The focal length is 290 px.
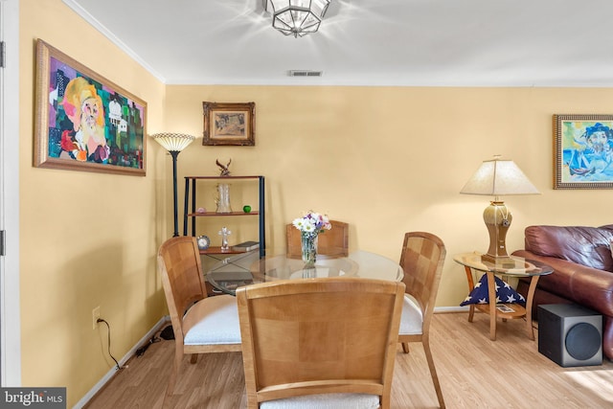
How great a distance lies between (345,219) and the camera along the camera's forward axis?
297 centimetres

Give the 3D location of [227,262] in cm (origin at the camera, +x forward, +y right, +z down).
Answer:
(215, -58, 43)

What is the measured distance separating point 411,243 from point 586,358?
149 cm

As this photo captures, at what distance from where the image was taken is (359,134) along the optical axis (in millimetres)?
2971

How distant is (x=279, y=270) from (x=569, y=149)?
3.23 meters

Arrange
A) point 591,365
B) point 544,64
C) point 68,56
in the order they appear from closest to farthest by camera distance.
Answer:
1. point 68,56
2. point 591,365
3. point 544,64

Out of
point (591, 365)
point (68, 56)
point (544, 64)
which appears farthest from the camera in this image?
point (544, 64)

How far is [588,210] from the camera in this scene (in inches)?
119

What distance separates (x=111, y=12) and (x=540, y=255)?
3917 millimetres

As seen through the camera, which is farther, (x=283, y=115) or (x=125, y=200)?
(x=283, y=115)

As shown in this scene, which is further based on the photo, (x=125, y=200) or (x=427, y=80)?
(x=427, y=80)

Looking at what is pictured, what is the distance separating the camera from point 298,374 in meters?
0.97

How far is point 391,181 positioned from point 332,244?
0.89 metres

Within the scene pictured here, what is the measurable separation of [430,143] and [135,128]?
273cm

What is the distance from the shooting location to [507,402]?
175cm

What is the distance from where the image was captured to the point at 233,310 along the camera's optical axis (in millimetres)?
1749

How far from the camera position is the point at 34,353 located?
4.70ft

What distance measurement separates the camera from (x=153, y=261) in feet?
8.76

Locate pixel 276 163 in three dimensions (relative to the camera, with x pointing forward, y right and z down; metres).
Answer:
(2.94, -0.30, -0.42)

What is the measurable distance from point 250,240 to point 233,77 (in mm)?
1619

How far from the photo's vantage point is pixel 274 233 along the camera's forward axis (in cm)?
297

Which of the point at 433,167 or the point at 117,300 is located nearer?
the point at 117,300

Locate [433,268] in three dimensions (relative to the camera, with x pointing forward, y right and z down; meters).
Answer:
(1.70, 0.74, 0.38)
